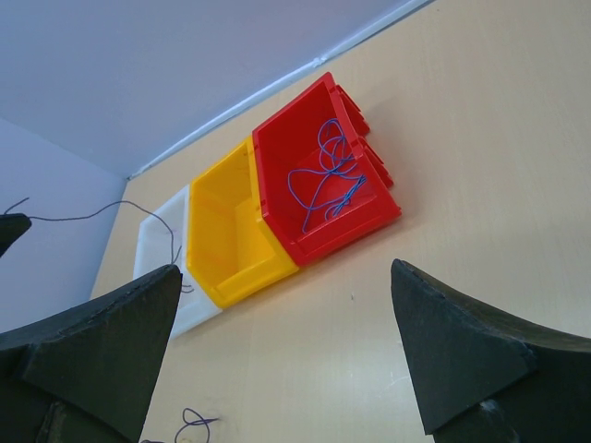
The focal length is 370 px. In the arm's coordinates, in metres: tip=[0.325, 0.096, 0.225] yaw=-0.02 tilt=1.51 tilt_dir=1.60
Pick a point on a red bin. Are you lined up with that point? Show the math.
Red bin: at (364, 221)
Spot straight below the gripper: (457, 365)
Offset right in the image ≈ -0.040 m
Offset up in the image ≈ 0.130 m
Image right, in the arm's axes = (cos(yaw), sin(yaw)) = (cos(-0.02), sin(-0.02)) = (1.000, -0.020)
Image up, in the arm's axes = (-sin(yaw), cos(yaw)) = (0.020, 1.000)
Move = offset right × image right + offset up × image up = -0.040 × (1.000, -0.020) + 0.130 × (0.020, 1.000) = (-0.037, 0.131) m
Goal = tip + move = (0.325, 0.096) + (-0.037, 0.131) = (0.288, 0.227) m
Length of the move = √((-0.037)² + 0.131²) = 0.136 m
Lined up (within 0.02 m)? 0.136 ≥ 0.02, so no
